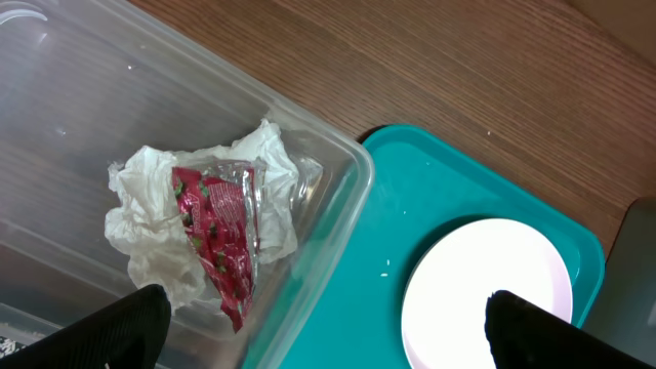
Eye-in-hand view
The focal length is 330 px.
Input: Figure out whether the teal serving tray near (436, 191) lies left or right of the hand.
A) right B) left
Output: A
Input: The red wrapper, relative to the gripper: left side or right side?
A) right B) left
Output: B
Input: would 20cm of forward travel leave the gripper short of the red wrapper
A) No B) Yes
Output: A
